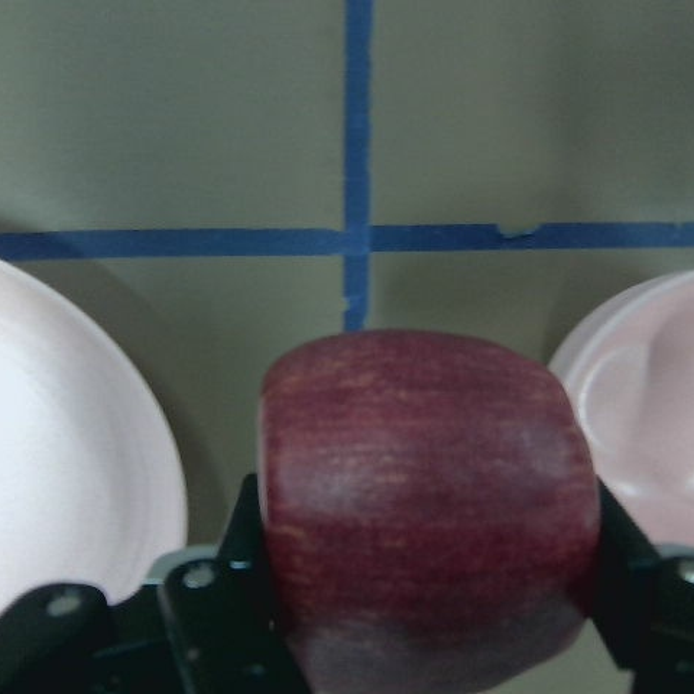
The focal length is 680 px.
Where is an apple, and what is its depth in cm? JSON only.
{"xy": [430, 492], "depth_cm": 11.6}
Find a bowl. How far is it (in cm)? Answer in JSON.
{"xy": [690, 375], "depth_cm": 27.6}
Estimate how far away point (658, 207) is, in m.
0.262
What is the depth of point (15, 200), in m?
0.236
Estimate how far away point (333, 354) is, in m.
0.138
